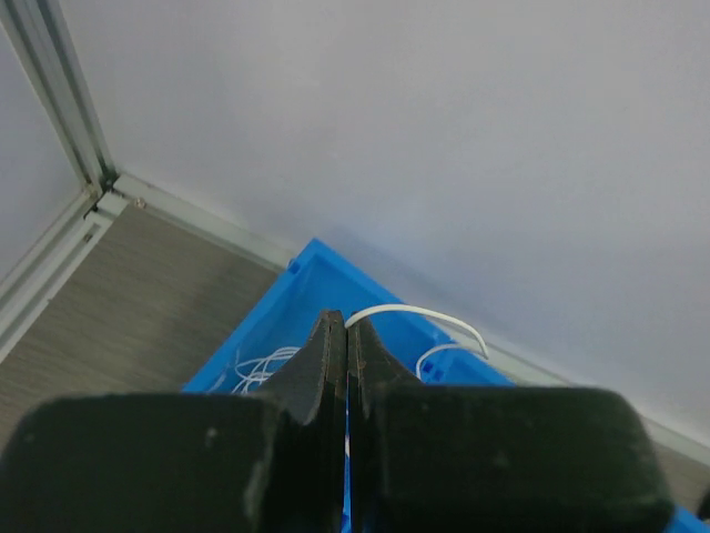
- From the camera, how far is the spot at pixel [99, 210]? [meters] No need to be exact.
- 0.48 m.
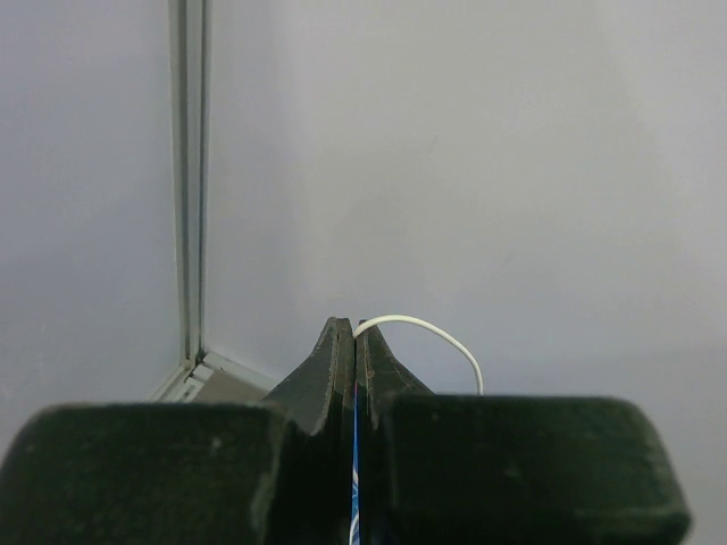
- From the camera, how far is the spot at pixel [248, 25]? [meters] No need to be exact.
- 0.44 m.
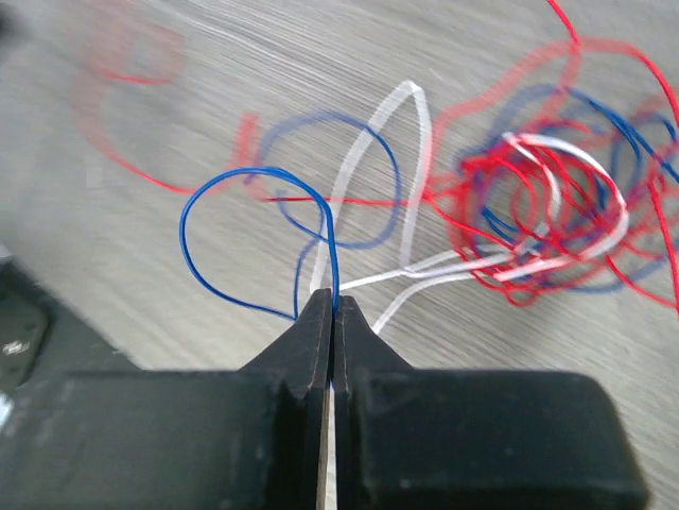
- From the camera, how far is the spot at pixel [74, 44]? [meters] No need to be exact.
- 0.29 m.
